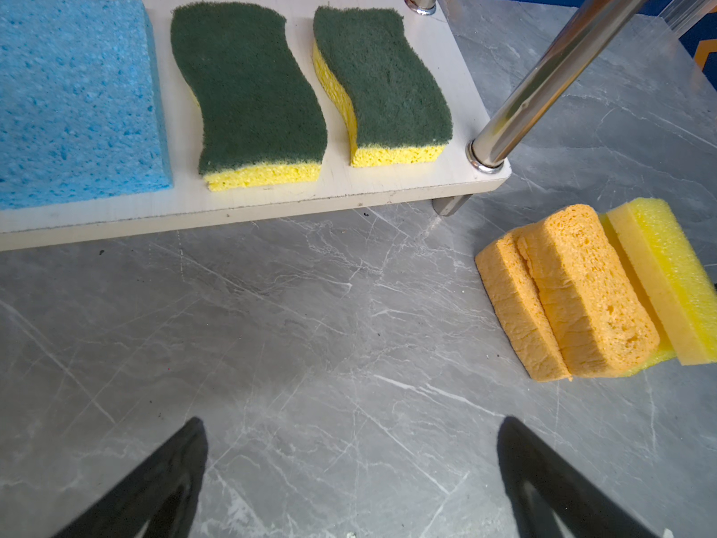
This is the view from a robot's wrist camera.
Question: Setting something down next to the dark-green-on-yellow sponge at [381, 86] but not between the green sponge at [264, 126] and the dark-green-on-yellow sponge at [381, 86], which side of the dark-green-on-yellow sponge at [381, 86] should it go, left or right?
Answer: right

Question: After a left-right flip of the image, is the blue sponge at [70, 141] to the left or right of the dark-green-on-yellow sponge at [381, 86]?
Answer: right

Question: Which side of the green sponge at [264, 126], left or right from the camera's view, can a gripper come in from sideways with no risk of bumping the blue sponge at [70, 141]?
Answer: right

